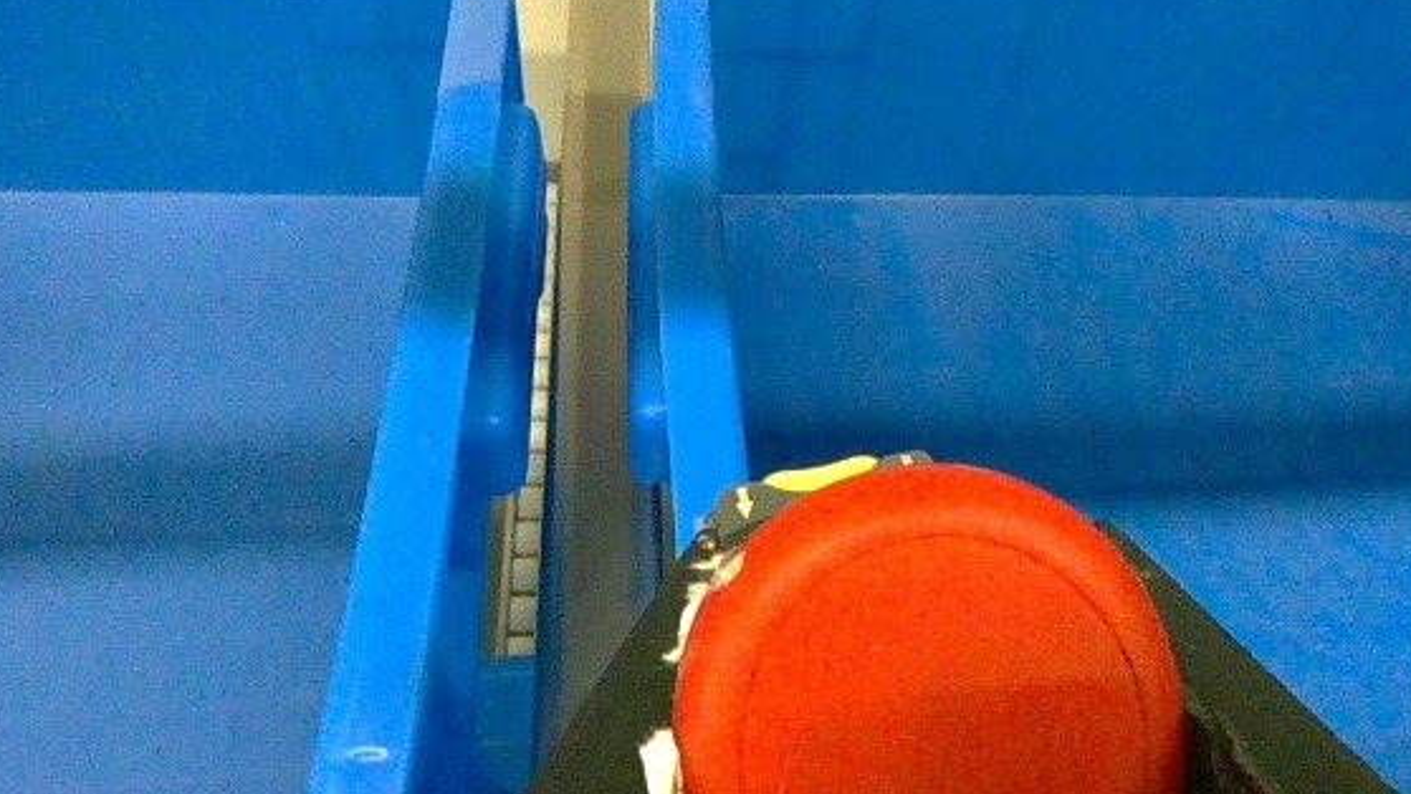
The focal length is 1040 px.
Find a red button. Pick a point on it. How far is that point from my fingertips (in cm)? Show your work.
Where the fingertips would meet: at (911, 575), depth ≈ 10.0 cm
Red button: at (924, 701), depth ≈ 6.8 cm
Forward = object depth - fingertip depth = 6.8 - 10.0 = -3.2 cm
Right of the fingertips ≈ -0.2 cm
Down from the fingertips ≈ 0.1 cm
Distance = √(forward² + right² + down²) = √((-3.2)² + (-0.2)² + 0.1²) = 3.2 cm
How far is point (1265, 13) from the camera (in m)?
0.40
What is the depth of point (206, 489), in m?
0.35
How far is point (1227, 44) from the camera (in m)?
0.41
